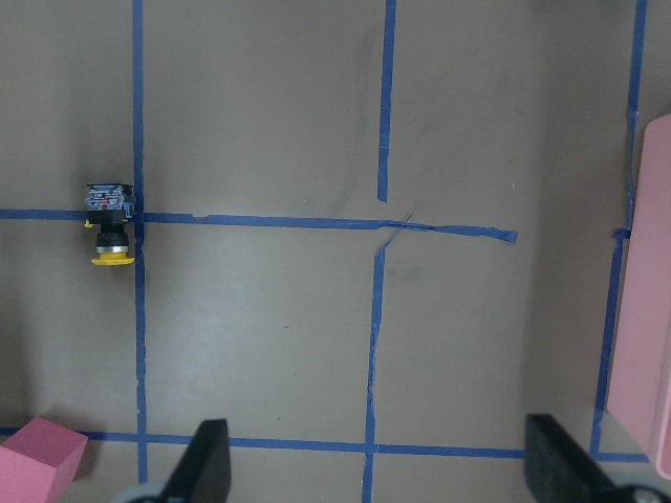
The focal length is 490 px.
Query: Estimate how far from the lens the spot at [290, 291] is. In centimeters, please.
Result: 49.2 cm
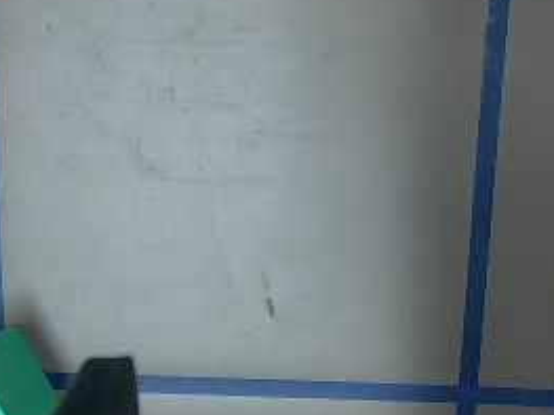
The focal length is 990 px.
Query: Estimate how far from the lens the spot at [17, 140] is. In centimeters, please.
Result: 48.2 cm
